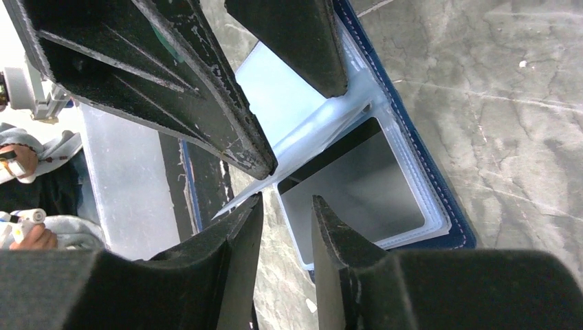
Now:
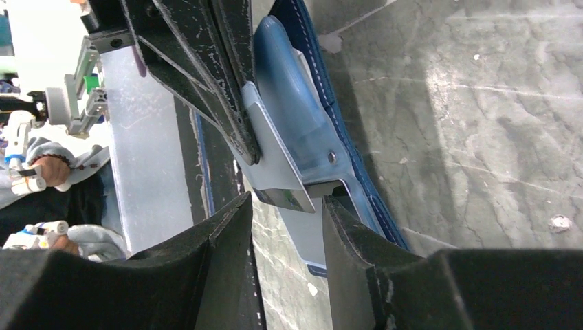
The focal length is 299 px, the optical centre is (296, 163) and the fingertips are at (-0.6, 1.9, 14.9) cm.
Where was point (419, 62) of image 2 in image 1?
[446, 65]
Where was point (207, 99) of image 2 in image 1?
[181, 108]
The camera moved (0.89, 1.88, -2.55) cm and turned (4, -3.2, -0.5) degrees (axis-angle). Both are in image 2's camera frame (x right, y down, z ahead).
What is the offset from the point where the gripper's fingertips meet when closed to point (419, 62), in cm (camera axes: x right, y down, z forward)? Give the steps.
In image 1: (446, 65)
Lens distortion: small
Corrected for the turn = (446, 65) rotated by (-4, 3.2, 0.5) degrees = (465, 86)
Shift in x = 465 - 419 = 46 px
Pixels from centre = 465 - 296 = 169 px
Depth = (focal length · move right - pixels from centre · move ahead) / shift = (299 · 0.89 - 169 · (-2.55)) / 46 = (266.11 - (-430.95)) / 46 = 697.06 / 46 = 15.2 cm
Right of the camera = (x - centre x) · depth / focal length = (419 - 296) · 15.2 / 299 = 6.3 cm
Down from the camera = (y - centre y) · depth / focal length = (62 - 163) · 15.2 / 299 = -5.1 cm
From the fingertips = (right, down, depth) - fingertips = (6.3, -5.1, 15.2) - (-0.6, 1.9, 14.9) = (6.9, -7.0, 0.3) cm
Between the fingers? no
